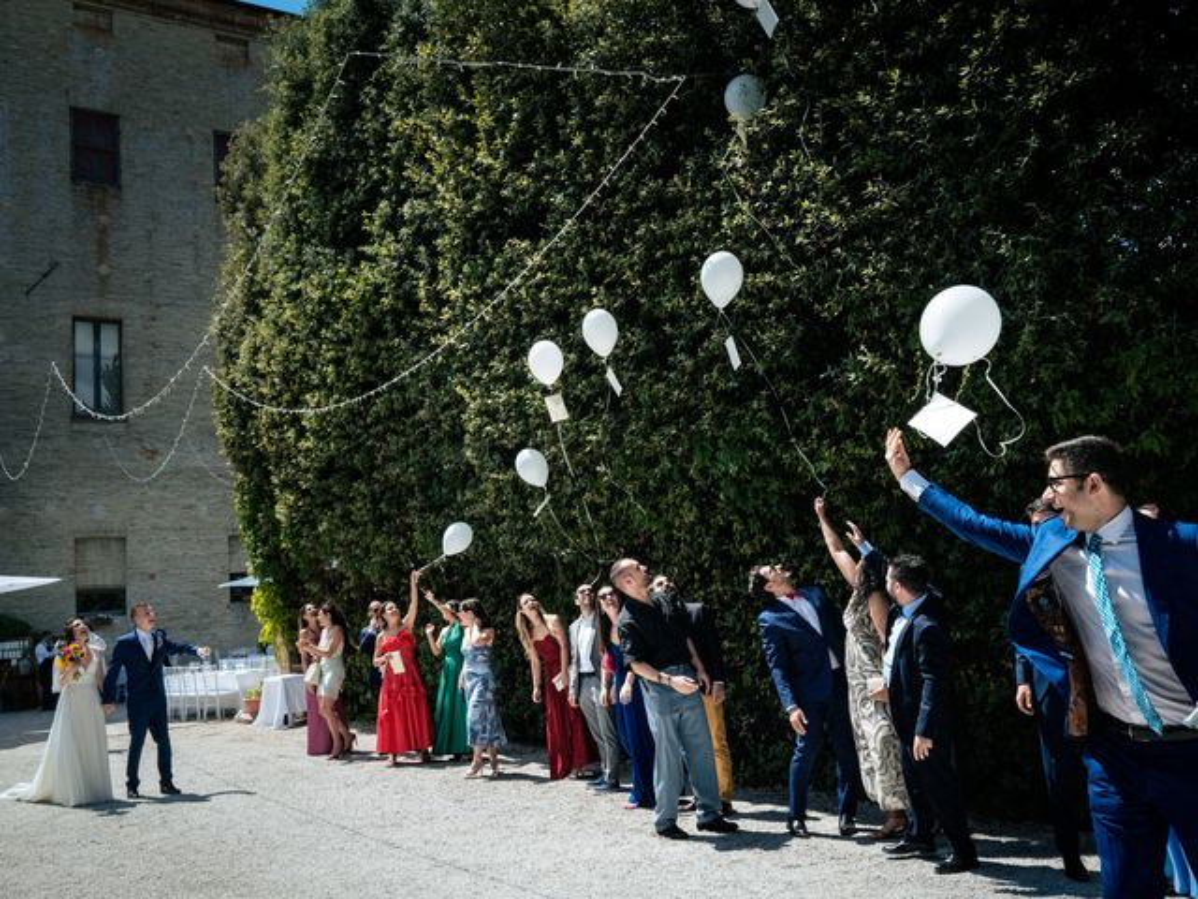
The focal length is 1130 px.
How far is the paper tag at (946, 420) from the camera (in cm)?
559.0
